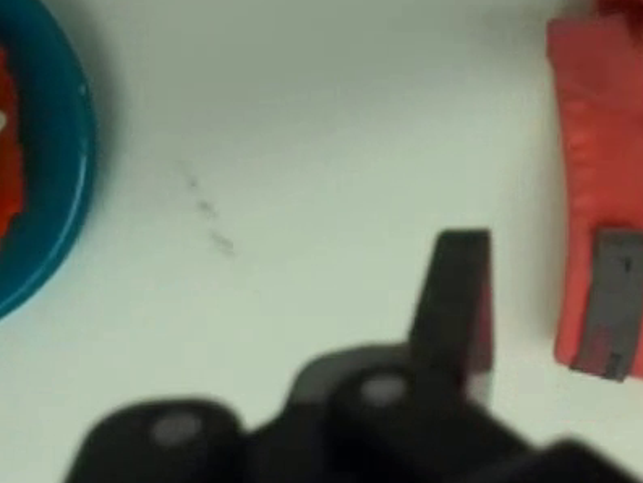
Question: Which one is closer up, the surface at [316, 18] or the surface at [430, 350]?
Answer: The surface at [430, 350]

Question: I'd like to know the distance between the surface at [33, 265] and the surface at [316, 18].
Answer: 8.4 centimeters

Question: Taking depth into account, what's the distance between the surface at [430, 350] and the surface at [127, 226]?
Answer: 17.5 centimeters

